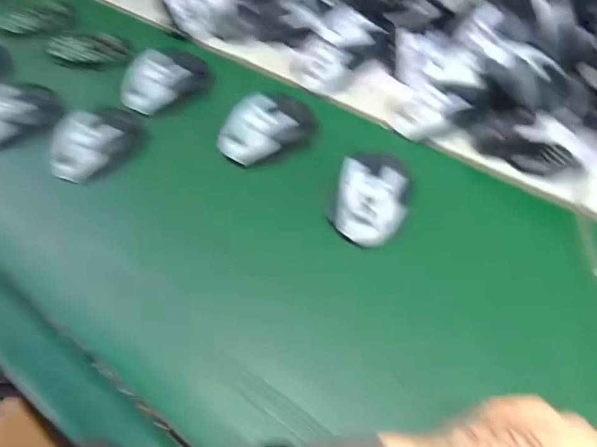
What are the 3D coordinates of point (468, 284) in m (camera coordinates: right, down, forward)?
(0.261, 0.094, 0.713)

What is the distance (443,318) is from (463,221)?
153mm

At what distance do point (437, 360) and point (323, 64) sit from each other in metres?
0.465

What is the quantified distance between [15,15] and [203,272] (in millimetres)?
529

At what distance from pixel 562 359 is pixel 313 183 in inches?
16.84

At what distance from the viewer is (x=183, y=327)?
54.1cm

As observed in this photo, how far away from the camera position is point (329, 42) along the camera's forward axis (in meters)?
0.565

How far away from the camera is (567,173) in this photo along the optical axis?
1.628ft

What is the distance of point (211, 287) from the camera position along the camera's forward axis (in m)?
0.585

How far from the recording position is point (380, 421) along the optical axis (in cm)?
66.3

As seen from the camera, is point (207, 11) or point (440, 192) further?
point (440, 192)

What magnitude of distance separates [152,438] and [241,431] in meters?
0.251

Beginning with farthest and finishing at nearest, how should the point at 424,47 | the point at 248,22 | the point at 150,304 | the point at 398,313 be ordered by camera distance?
the point at 398,313 > the point at 248,22 > the point at 424,47 > the point at 150,304

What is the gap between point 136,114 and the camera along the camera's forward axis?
53.7 cm

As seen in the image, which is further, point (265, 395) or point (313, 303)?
point (313, 303)

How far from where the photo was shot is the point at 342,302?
2.298 feet

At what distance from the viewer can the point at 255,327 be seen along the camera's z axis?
62.2cm

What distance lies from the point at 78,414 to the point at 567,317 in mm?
634

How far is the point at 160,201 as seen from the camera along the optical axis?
21.63 inches

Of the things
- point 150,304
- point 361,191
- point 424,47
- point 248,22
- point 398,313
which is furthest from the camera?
point 398,313

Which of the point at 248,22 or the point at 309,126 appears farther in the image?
the point at 248,22

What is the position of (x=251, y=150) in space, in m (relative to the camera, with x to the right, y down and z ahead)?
(-0.054, -0.082, 0.500)

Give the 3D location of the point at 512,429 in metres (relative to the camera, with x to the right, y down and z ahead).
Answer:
(0.123, 0.120, 0.270)
